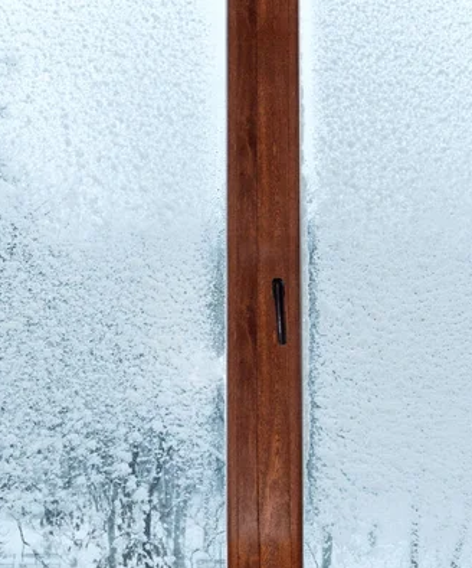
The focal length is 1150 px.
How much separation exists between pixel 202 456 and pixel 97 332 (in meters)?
0.28

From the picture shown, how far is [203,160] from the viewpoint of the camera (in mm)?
2029

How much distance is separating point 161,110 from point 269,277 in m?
0.35

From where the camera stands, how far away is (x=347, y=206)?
2016mm

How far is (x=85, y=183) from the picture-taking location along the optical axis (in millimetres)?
2023

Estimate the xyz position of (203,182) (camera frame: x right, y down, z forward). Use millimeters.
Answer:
(-57, -179, 2026)

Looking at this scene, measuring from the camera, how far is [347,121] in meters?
2.03

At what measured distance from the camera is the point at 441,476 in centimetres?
199

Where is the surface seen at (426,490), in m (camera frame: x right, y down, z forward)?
(0.33, 0.36, 1.99)

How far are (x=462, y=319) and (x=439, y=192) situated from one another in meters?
0.23

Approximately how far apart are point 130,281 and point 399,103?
568 millimetres

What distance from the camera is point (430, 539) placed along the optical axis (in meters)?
1.98

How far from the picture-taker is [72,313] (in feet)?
6.58

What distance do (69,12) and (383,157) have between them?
0.61 metres

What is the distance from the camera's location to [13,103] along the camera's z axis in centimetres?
203

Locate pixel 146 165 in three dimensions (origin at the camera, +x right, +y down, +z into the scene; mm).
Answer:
(-158, -209, 2026)

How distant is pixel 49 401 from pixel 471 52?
96 centimetres

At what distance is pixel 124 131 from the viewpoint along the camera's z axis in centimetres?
203
